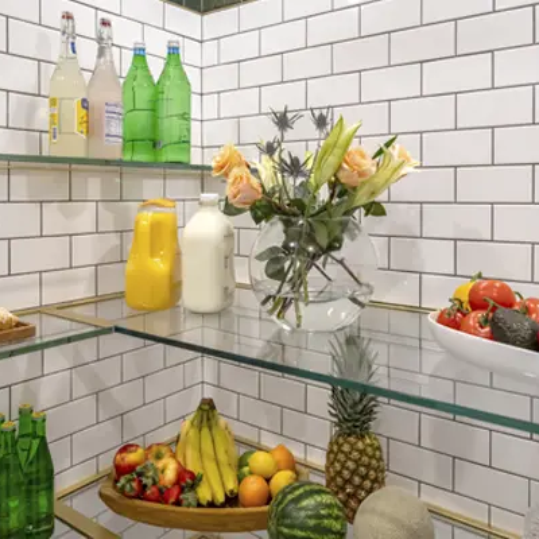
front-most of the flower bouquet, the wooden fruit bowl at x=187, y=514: the flower bouquet
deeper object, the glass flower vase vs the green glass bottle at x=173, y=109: the green glass bottle
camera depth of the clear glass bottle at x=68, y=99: 1.72 m
